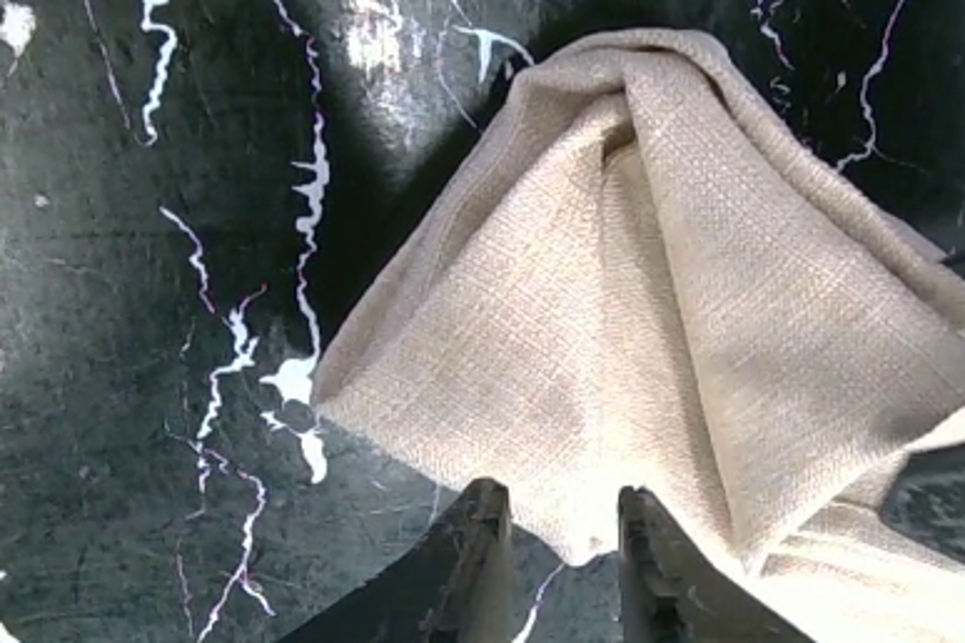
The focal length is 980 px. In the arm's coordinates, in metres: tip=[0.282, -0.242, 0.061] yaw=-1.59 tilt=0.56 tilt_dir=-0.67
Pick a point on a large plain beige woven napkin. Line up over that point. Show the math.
Large plain beige woven napkin: pixel (642, 297)
Where the gripper would land: (526, 446)
Offset right in the image ≈ 0.026 m
Offset up in the image ≈ 0.021 m
Image right, in the arm's axes = (cos(yaw), sin(yaw)) = (cos(-1.59), sin(-1.59)) = (-0.019, -1.000)
Image up, in the arm's axes = (-sin(yaw), cos(yaw)) = (1.000, -0.019)
Move = offset right * image right + offset up * image up = 0.026 * (-0.019, -1.000) + 0.021 * (1.000, -0.019) = (0.021, -0.026) m
Goal = tip + move = (0.282, -0.242) + (0.021, -0.026) = (0.303, -0.268) m
Distance to move = sqrt(0.021^2 + (-0.026)^2) = 0.033 m
Lined up before moving (within 0.02 m)? 0.033 >= 0.02, so no
